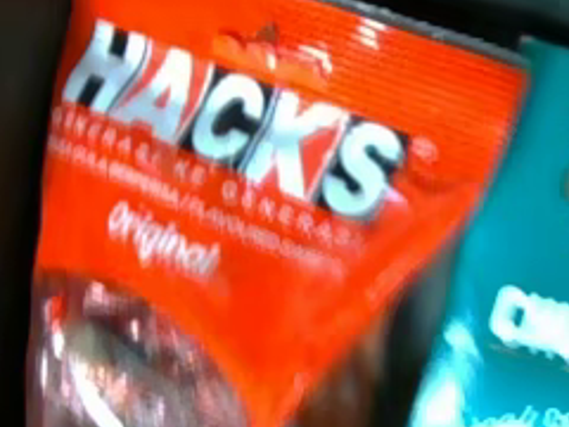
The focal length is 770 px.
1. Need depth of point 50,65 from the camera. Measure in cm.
19.4 centimetres or so.
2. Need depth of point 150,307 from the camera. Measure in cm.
17.6 centimetres or so.
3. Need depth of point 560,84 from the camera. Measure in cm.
16.6 centimetres or so.
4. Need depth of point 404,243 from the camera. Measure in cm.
15.9 centimetres or so.
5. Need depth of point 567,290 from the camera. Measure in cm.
17.0 centimetres or so.
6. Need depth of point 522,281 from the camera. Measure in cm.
17.3 centimetres or so.
